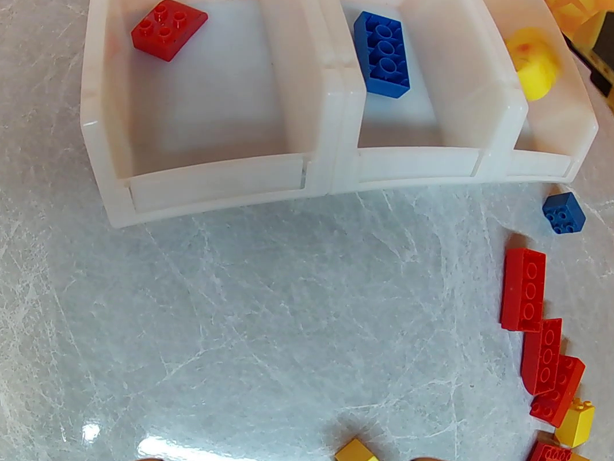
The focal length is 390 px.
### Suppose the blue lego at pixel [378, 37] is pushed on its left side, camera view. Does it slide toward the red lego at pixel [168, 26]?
No.

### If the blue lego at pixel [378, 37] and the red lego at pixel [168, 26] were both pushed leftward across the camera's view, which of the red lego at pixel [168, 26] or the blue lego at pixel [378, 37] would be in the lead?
The red lego.

